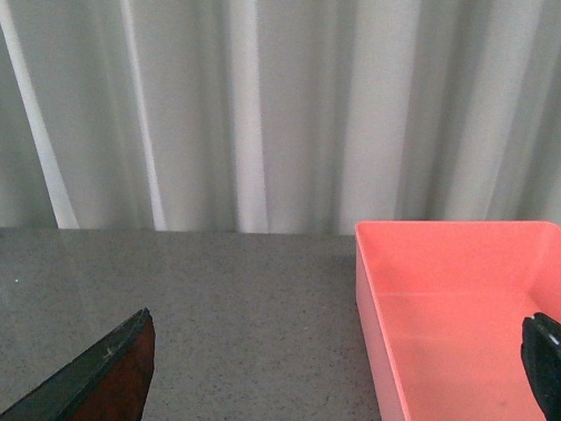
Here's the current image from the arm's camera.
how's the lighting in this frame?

Soft and fairly even

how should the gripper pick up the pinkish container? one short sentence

Pinch one of its thin walls at the rim and lift slowly, keeping it level.

Give an estimate of the distance between the bin seen at 471,342 and the spot at 64,194. No need to be exact.

~619mm

How far is the spot at 489,218 from me, looking through this camera? No need to be exact.

~676mm

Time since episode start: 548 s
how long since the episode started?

548 s

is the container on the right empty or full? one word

Empty

